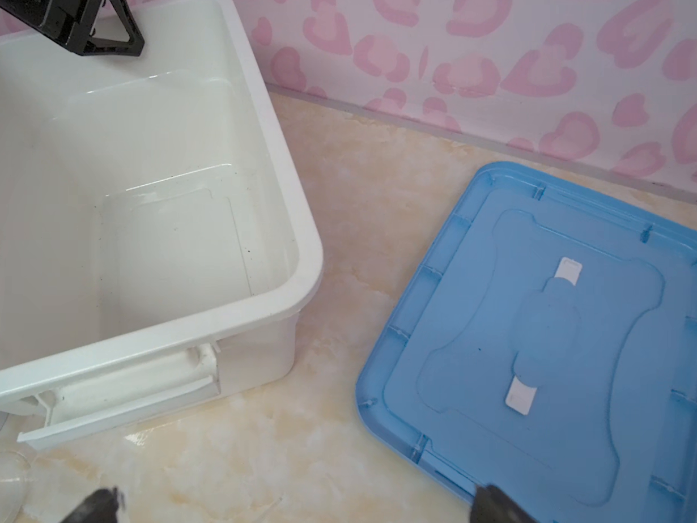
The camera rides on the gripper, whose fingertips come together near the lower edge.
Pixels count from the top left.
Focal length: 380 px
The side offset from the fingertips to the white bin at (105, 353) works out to ten centimetres left.
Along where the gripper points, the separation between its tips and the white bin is eleven centimetres.
